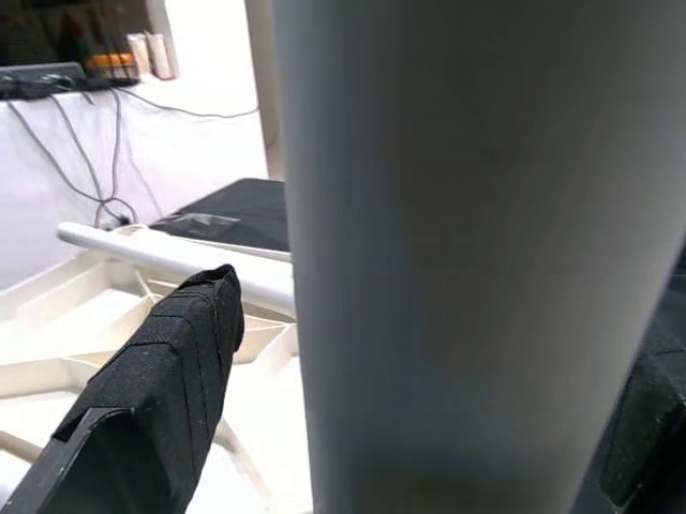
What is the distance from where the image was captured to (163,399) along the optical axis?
6.3 cm

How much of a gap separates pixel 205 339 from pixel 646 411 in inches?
2.84

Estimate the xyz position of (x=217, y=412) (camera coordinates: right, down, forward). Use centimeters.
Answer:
(-2.3, 3.0, 8.0)

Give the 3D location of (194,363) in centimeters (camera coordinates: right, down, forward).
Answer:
(-2.5, 1.9, 7.2)

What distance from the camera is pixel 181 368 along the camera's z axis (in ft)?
0.22

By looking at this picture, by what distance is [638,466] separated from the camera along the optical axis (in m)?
0.07

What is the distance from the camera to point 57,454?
5.5 cm

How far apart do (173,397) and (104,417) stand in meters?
0.01

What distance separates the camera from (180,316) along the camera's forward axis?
7.5 cm

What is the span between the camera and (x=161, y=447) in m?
0.06

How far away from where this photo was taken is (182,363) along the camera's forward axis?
0.224ft

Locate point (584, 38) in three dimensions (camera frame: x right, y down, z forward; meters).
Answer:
(0.024, -0.021, 0.042)

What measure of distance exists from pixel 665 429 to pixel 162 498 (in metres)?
0.07

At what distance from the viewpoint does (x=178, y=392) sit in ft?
0.22

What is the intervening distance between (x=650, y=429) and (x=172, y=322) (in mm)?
77

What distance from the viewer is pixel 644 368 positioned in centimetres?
6.7
